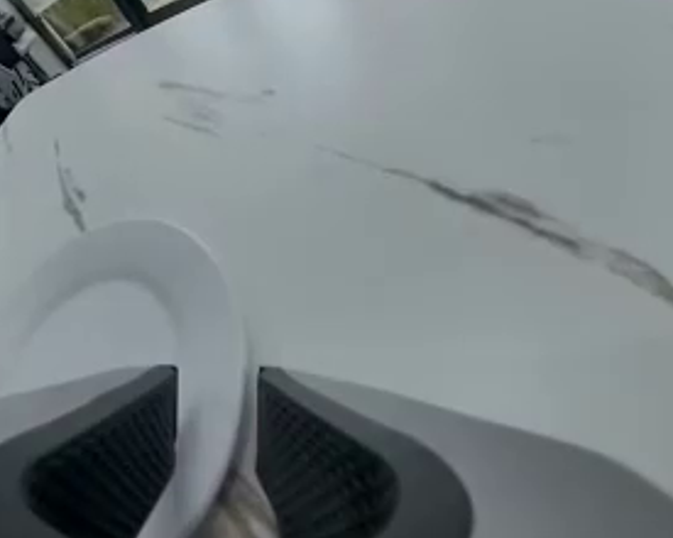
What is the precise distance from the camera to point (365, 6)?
21.0 centimetres

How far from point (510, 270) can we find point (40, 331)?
0.191m

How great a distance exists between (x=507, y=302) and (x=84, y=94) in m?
0.392

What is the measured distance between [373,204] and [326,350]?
0.185 feet

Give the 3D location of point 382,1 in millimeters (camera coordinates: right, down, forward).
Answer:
(41, -171, 208)

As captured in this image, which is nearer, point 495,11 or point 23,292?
point 23,292

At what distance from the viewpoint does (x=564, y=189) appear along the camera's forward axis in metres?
0.124

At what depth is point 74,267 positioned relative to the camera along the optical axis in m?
0.140

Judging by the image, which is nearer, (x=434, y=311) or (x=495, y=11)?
(x=434, y=311)

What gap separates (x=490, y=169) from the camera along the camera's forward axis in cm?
13.5

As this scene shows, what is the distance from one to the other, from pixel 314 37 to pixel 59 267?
0.202 meters

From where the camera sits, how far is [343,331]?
0.398 ft

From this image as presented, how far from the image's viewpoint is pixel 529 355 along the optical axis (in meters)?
0.106

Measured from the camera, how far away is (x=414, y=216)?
134mm

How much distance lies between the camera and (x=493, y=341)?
11.0cm

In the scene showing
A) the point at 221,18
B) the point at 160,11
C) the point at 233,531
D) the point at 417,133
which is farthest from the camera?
the point at 160,11

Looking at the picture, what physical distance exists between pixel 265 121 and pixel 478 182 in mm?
109

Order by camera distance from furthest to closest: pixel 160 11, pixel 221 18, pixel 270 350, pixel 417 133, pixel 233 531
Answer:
pixel 160 11
pixel 221 18
pixel 417 133
pixel 270 350
pixel 233 531

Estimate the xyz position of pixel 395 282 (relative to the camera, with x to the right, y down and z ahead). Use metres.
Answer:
(0.019, 0.005, 0.125)

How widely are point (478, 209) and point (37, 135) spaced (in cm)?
38.7

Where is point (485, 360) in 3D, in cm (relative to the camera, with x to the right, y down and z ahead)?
(4.2, 2.6, 10.8)

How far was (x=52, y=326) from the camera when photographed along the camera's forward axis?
0.137m

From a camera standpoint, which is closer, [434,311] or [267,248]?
[434,311]
